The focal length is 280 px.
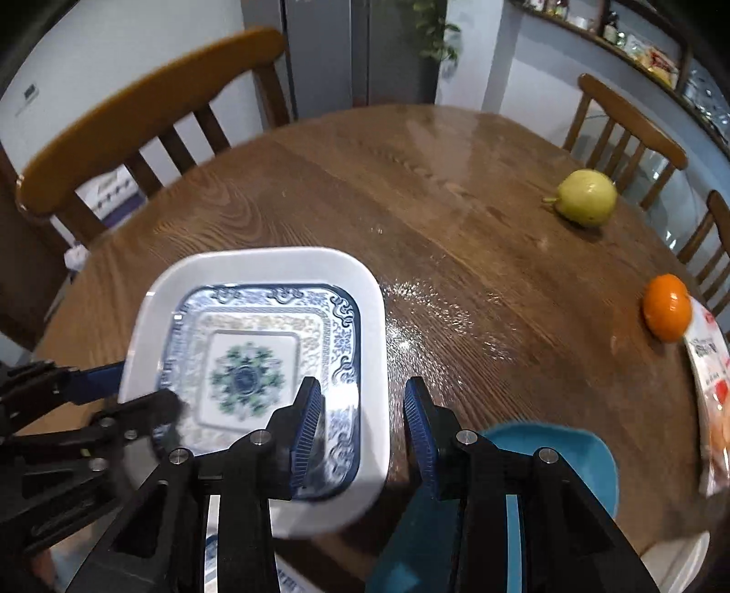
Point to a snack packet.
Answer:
(712, 402)

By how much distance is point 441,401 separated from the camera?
13.8 centimetres

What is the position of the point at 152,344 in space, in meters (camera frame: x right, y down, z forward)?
(-0.131, 0.020, 0.139)

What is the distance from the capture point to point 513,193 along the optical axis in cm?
22.0

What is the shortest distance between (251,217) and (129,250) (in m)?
0.133

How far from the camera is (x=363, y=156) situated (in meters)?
0.240

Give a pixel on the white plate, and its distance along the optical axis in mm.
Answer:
(274,265), 167 mm

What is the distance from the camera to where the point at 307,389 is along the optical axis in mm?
111

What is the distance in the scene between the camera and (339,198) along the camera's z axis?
8.24 inches

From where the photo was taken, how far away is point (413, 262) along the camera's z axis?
0.179m

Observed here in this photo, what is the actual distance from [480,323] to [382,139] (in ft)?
0.719

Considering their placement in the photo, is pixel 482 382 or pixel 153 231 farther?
pixel 153 231

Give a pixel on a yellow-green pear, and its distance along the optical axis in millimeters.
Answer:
(586, 196), 169 millimeters

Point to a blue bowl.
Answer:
(570, 456)

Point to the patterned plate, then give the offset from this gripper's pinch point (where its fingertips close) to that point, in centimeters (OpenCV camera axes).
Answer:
(256, 361), offset (-5.9, -1.0, 1.5)

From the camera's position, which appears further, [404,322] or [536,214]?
[536,214]

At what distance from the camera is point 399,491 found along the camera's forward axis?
0.116 metres

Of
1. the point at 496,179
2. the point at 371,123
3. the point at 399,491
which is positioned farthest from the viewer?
the point at 371,123

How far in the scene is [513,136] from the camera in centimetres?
28.5

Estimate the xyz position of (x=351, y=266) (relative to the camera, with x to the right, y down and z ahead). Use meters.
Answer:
(-0.006, -0.026, 0.160)

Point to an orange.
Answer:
(666,315)

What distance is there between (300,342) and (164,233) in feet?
0.574

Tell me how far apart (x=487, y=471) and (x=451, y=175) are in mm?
241
